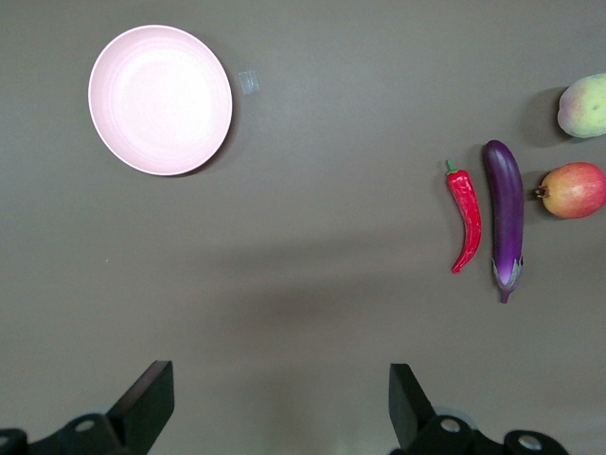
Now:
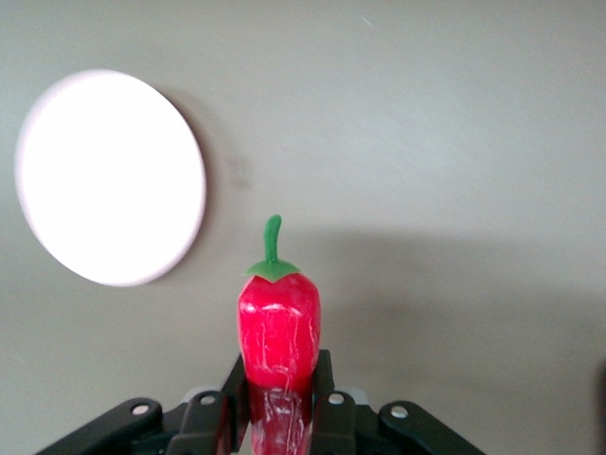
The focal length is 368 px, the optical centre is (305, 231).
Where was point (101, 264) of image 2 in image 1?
[164, 166]
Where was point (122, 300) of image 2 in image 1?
[181, 192]
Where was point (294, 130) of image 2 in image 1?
[279, 46]
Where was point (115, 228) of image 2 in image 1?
[168, 139]
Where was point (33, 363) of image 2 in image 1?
[119, 260]
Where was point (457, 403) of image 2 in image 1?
[411, 194]
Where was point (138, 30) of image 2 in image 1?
out of view
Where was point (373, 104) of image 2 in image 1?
[325, 21]
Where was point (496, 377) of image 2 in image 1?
[428, 172]
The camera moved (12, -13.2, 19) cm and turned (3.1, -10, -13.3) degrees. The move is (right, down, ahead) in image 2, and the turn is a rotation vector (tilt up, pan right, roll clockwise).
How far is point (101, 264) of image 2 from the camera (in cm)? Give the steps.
Same point in image 1: (164, 166)
Lens distortion: small
Without the rotation = (164, 166) rotated by (-3.1, 10, 13.3) degrees = (249, 167)
Parallax in x = 249 - 101 = 148 px
Pixels from centre = 249 - 305 = -56 px
Depth = (focal length * move right - pixels from centre * move ahead) / parallax = (368 * 12 - (-56) * 19) / 148 = (4416 - (-1064)) / 148 = 5480 / 148 = 37.0 cm
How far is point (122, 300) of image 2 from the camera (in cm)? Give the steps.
Same point in image 1: (181, 192)
Lens distortion: small
Without the rotation = (181, 192) rotated by (-3.1, 10, 13.3) degrees = (258, 194)
Parallax in x = 258 - 122 = 136 px
Pixels from centre = 258 - 305 = -47 px
Depth = (focal length * move right - pixels from centre * move ahead) / parallax = (368 * 12 - (-47) * 19) / 136 = (4416 - (-893)) / 136 = 5309 / 136 = 39.0 cm
